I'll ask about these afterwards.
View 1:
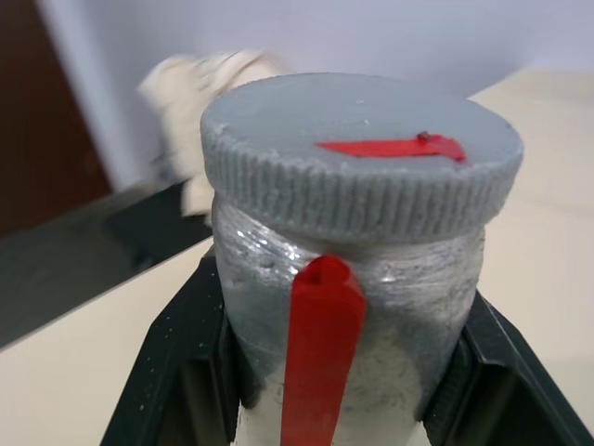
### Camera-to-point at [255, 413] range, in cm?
About 7 centimetres from the camera.

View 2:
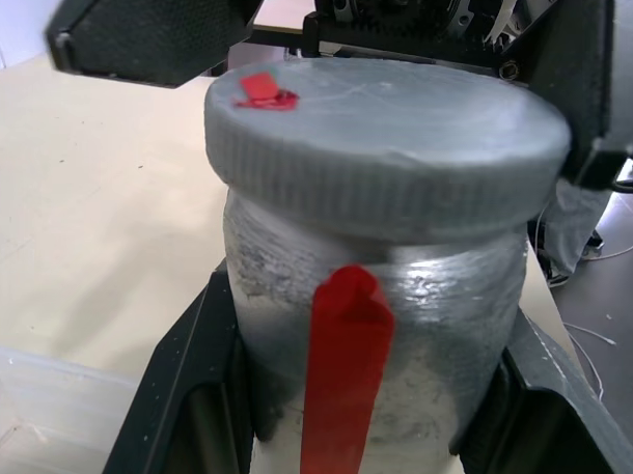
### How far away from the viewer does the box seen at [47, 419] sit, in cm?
It's about 21 centimetres away.

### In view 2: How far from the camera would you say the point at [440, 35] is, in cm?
12 centimetres.

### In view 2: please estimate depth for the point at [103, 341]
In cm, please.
The depth is 25 centimetres.

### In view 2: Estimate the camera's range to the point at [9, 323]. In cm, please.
The camera is 26 centimetres from the point at [9, 323].

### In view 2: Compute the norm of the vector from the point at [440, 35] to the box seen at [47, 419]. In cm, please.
About 25 centimetres.

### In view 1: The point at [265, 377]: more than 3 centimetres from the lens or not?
yes

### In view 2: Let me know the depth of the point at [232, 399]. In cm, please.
6 centimetres.

